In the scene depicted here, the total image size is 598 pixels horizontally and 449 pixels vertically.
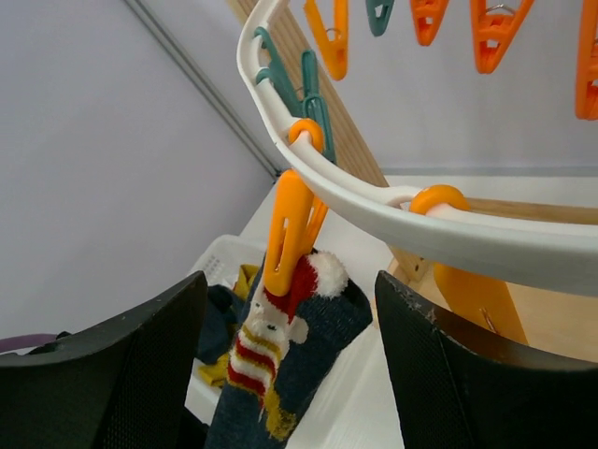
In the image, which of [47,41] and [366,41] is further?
[47,41]

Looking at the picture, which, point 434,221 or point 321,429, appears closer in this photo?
point 434,221

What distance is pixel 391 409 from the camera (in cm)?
48.6

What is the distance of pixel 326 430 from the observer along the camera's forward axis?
1.691ft

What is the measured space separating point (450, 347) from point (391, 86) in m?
0.629

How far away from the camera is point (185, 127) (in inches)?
35.58

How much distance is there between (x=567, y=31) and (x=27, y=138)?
0.884 m

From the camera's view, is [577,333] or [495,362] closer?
[495,362]

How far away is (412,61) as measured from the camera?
1.880 feet

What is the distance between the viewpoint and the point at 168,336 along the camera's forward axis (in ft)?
0.334

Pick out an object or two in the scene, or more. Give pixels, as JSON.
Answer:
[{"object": "orange clip", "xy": [291, 229]}]

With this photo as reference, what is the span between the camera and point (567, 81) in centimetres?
47.9

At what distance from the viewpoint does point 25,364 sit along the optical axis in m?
0.056

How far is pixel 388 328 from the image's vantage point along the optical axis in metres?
0.129

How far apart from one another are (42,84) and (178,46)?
30.0 centimetres

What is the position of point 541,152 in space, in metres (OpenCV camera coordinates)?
(0.389, -0.121, 0.582)

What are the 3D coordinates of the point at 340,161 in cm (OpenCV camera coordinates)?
(4.7, -7.5, 41.7)

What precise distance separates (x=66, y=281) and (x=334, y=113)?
27.10 inches
